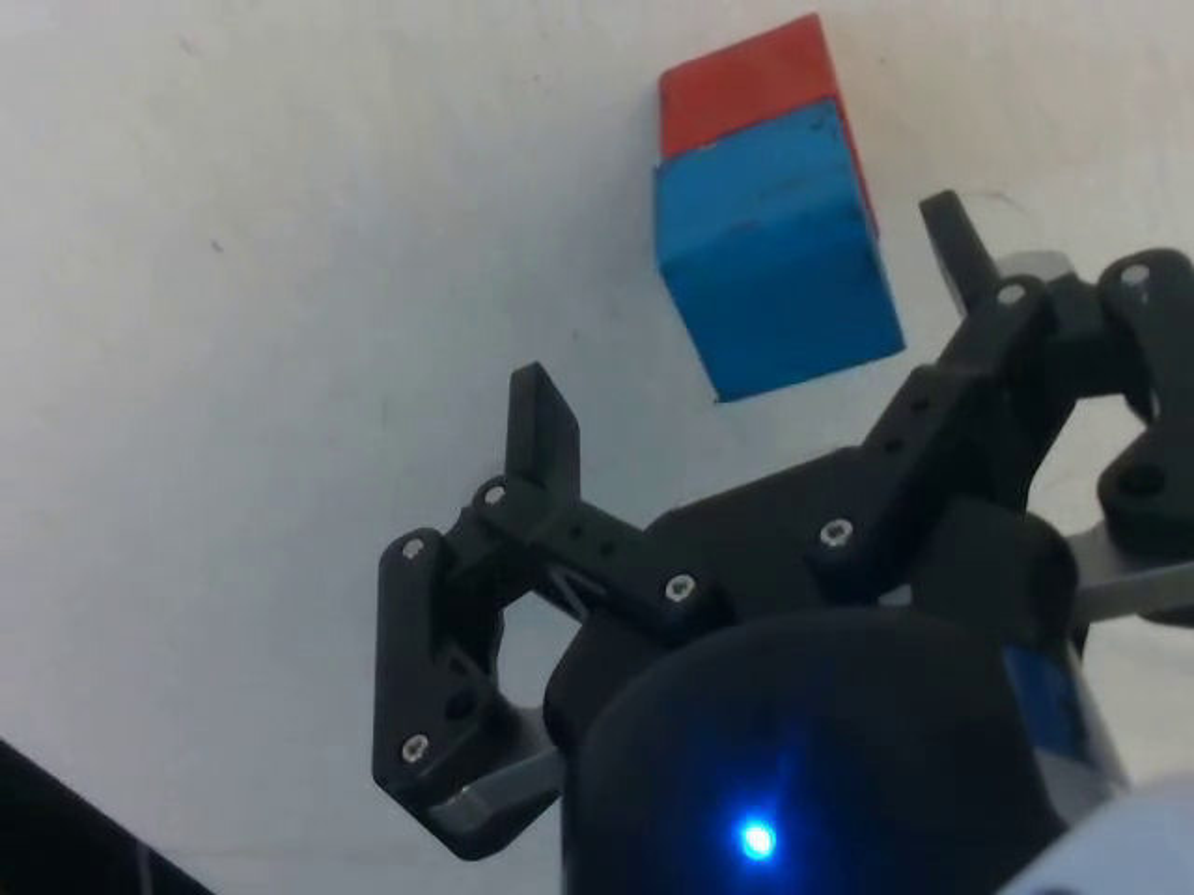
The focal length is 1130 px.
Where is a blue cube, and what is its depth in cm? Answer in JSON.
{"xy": [765, 234], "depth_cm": 26.1}
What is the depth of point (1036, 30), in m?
0.332
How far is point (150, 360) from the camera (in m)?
0.420
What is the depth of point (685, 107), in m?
0.320
